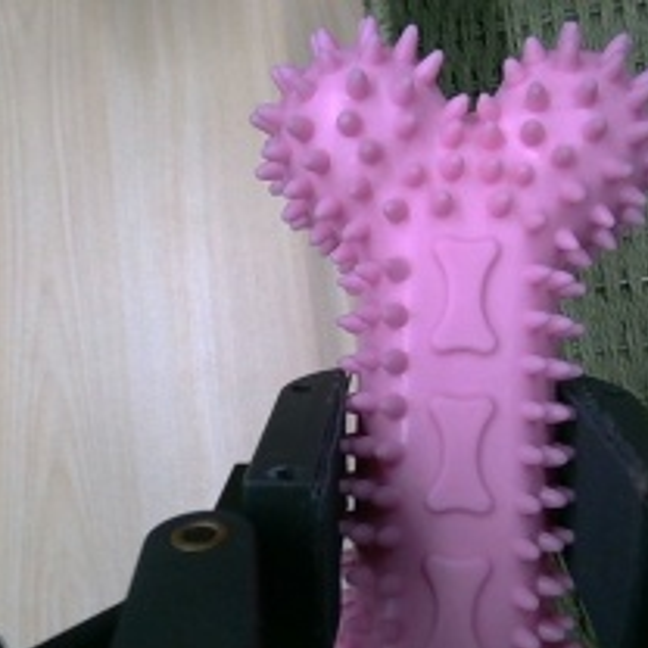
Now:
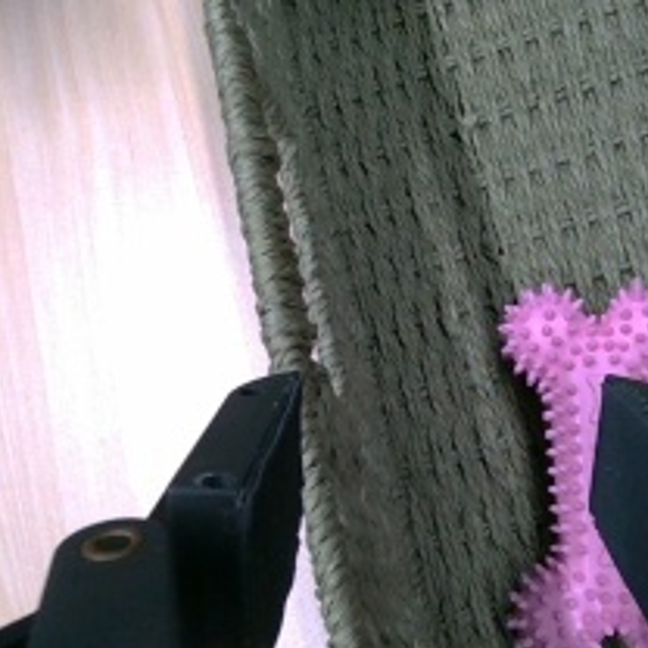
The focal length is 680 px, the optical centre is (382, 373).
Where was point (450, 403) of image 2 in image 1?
hidden
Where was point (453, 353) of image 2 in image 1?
hidden
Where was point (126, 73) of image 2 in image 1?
[223, 38]
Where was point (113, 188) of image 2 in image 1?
[202, 143]
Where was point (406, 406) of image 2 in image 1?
hidden
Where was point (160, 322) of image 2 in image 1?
[236, 270]
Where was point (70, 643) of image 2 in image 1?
on the gripper
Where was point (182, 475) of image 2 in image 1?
on the gripper
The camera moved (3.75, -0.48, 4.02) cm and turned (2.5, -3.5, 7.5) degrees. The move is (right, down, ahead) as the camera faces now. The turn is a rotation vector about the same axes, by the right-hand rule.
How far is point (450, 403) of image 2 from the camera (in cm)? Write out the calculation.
Same point in image 1: hidden, so can't triangulate
Depth: about 23.9 cm
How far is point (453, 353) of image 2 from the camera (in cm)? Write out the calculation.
Same point in image 1: hidden, so can't triangulate
Depth: about 24.3 cm
